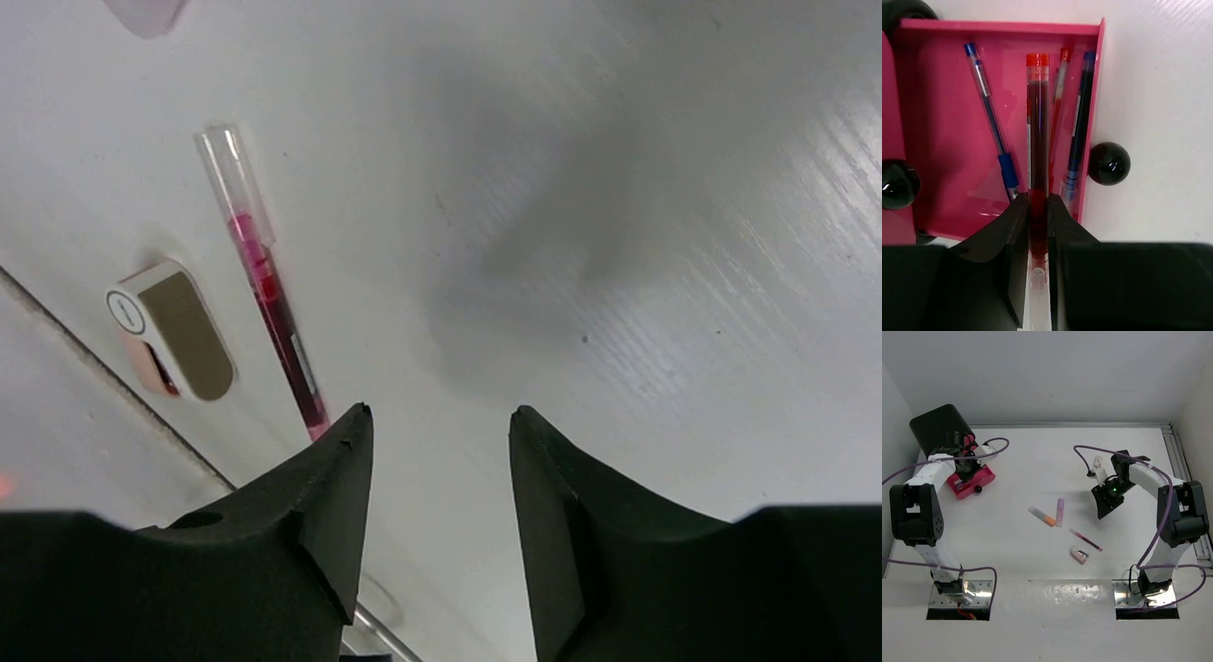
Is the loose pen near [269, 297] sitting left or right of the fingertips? left
